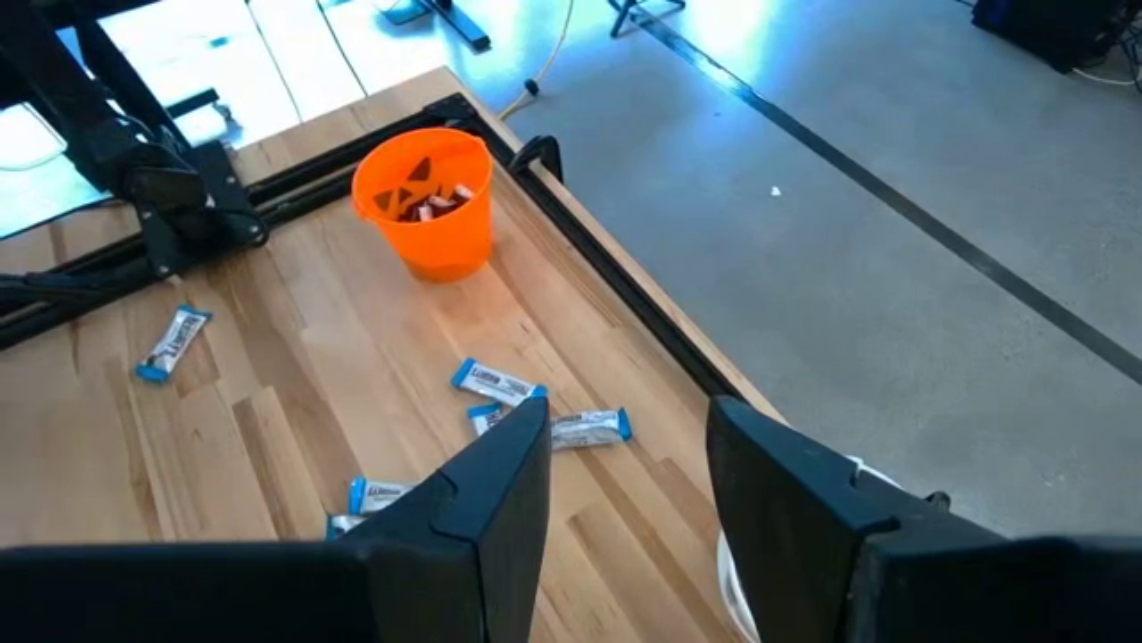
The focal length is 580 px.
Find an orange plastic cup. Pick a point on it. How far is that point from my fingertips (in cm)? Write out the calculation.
Where the fingertips would meet: pixel (638, 420), depth ≈ 10.9 cm
Orange plastic cup: pixel (434, 159), depth ≈ 67.4 cm
Forward = object depth − fingertip depth = 67.4 − 10.9 = 56.5 cm
Right of the fingertips ≈ -18.4 cm
Down from the fingertips ≈ -20.7 cm
Distance = √(forward² + right² + down²) = √(56.5² + (-18.4)² + (-20.7)²) = 62.9 cm
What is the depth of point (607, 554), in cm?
50.1
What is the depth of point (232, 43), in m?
2.492
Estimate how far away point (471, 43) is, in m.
2.481
